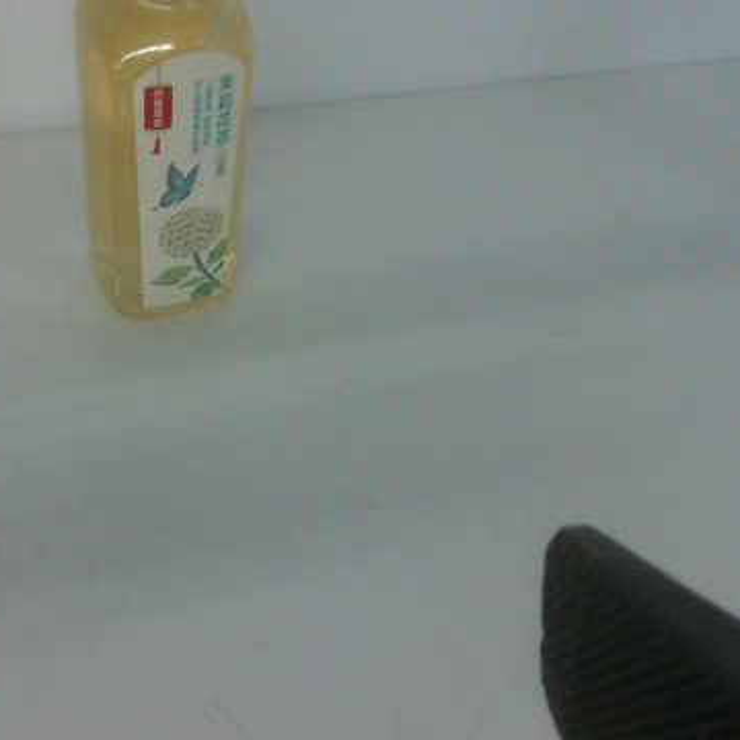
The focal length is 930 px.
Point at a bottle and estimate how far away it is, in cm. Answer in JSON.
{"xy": [165, 50], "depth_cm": 31.8}
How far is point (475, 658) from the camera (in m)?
0.312
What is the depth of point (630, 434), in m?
0.387
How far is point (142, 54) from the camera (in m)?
0.319
